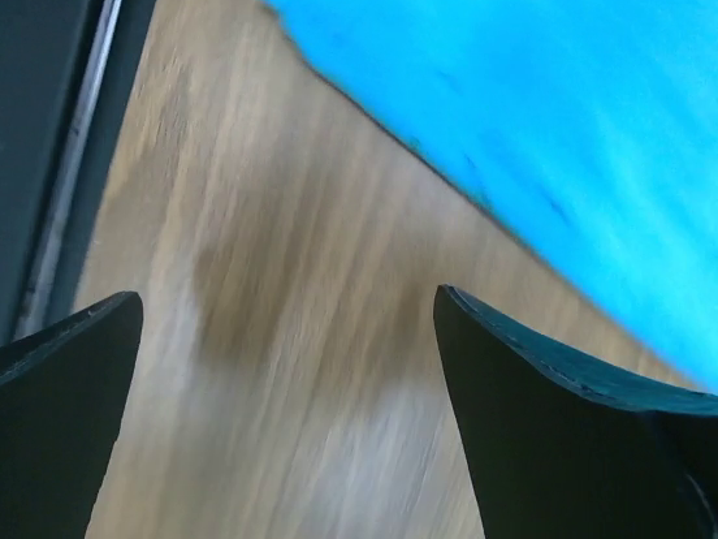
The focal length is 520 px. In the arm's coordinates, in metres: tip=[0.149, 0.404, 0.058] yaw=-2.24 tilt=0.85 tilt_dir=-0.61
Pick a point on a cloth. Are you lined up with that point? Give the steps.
Cloth: at (537, 54)
Spot straight below the gripper: (294, 289)
Offset right in the picture: about 0.079 m
Offset up in the picture: about 0.074 m
Picture right, in the arm's axes = (cos(yaw), sin(yaw)) = (cos(-2.24), sin(-2.24)) = (-0.620, -0.784)
Picture up, in the arm's axes = (-sin(yaw), cos(yaw)) = (0.784, -0.620)
Move = offset right * picture right + offset up * picture up = 0.079 * (-0.620, -0.784) + 0.074 * (0.784, -0.620) = (0.009, -0.108) m
Goal = tip + move = (0.149, 0.404) + (0.009, -0.108) = (0.158, 0.296) m
Distance to move = sqrt(0.009^2 + (-0.108)^2) = 0.108 m
Lined up (within 0.02 m)? 0.108 >= 0.02, so no
